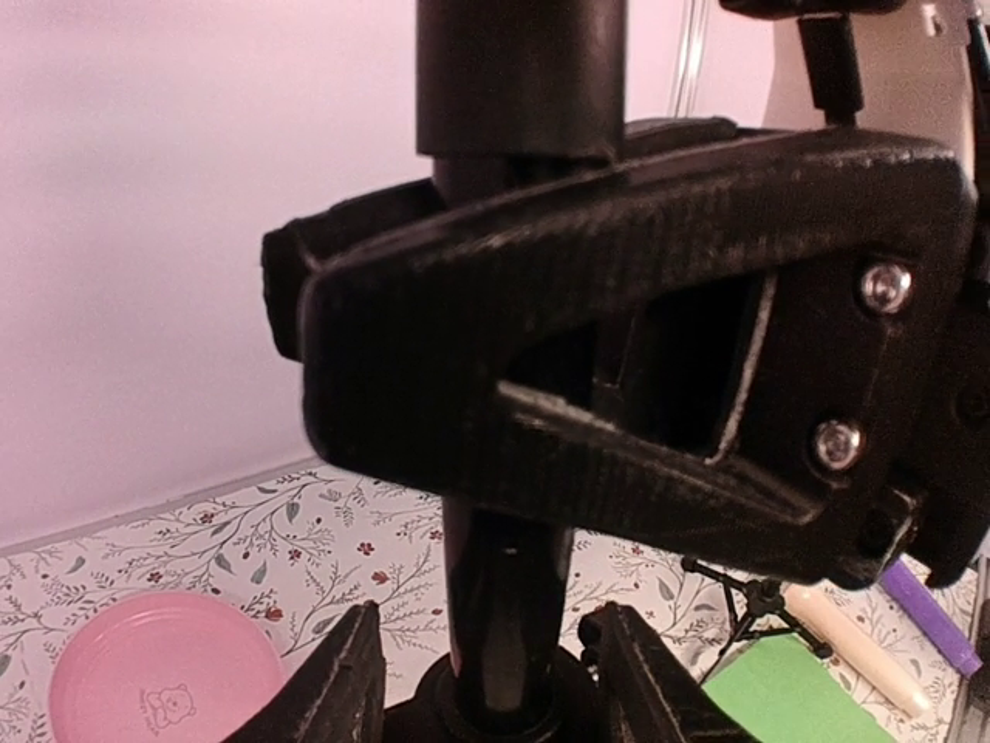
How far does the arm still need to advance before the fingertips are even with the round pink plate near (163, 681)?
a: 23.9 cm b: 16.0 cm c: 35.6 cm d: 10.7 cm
d
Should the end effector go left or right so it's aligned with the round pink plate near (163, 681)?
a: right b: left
b
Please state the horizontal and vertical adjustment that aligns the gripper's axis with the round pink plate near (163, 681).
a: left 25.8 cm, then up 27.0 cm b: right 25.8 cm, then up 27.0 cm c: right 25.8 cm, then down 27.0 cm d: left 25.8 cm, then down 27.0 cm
d
